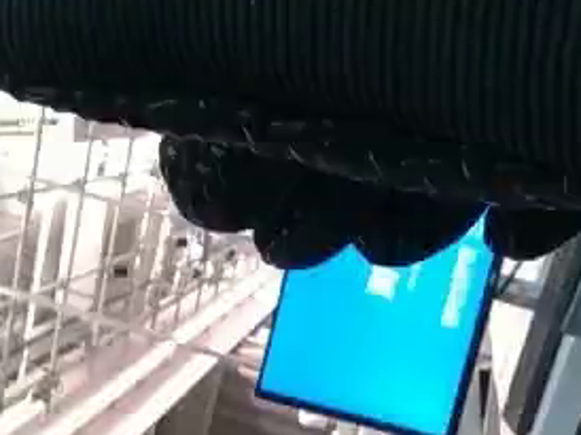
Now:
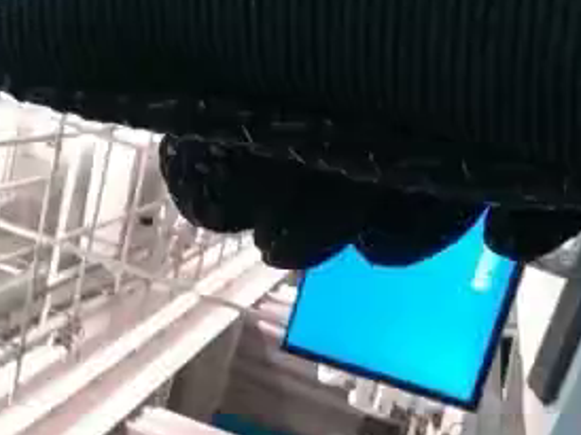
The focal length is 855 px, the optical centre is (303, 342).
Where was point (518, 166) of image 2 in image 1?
on the gripper
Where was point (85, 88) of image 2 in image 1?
on the gripper
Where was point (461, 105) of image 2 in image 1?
on the gripper
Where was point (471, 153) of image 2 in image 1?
on the gripper
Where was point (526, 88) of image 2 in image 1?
on the gripper
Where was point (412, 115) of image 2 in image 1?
on the gripper
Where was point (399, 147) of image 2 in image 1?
on the gripper
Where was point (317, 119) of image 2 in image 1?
on the gripper
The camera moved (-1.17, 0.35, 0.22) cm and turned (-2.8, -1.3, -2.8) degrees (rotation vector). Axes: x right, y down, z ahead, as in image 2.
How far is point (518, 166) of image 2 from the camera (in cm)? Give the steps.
Same point in image 1: it moves with the camera, so can't triangulate
Depth by eye ≈ 6.5 cm
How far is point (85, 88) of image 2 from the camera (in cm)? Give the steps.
Same point in image 1: it moves with the camera, so can't triangulate
Depth by eye ≈ 7.5 cm
